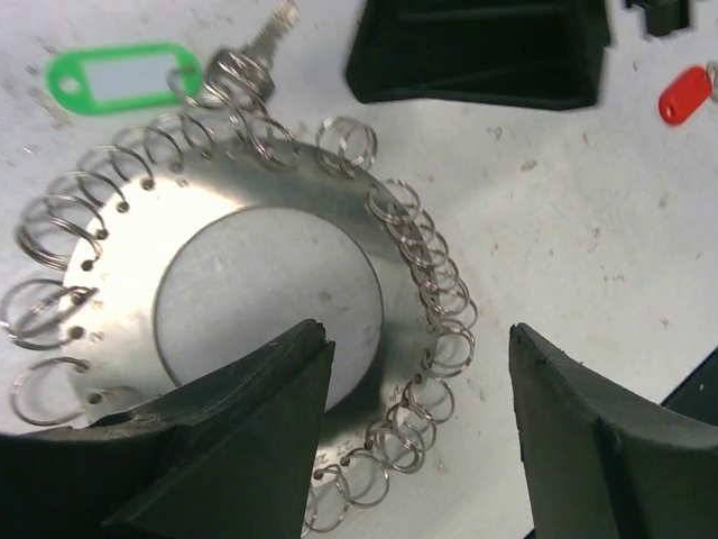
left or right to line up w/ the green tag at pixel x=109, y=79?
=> Pretty sure it's left.
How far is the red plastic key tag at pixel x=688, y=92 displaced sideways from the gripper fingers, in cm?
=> 15.9 cm to the right, more or less.
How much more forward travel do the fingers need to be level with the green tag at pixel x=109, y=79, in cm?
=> The green tag at pixel x=109, y=79: 8.0 cm.
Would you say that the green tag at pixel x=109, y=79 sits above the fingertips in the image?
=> Yes.
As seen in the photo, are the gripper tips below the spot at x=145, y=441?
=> No.
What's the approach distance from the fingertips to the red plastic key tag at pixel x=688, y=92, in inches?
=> The red plastic key tag at pixel x=688, y=92: 7.6 in.
